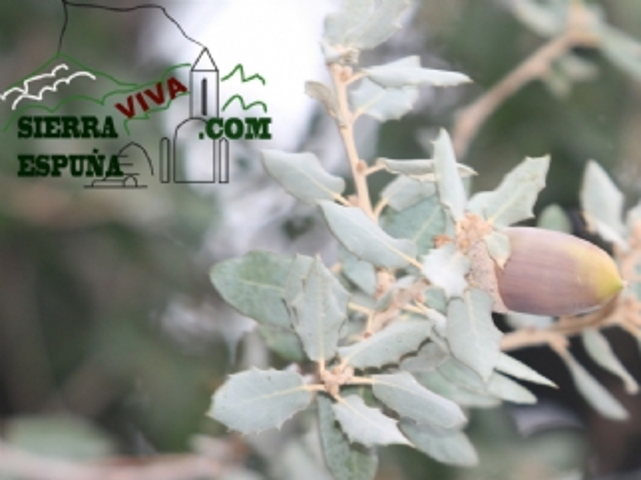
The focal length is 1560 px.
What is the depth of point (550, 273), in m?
0.280
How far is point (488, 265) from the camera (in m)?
0.285
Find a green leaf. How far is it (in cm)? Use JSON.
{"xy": [345, 455], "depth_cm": 29.2}
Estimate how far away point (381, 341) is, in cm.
28.4
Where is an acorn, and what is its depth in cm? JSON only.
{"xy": [556, 273], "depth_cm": 28.0}
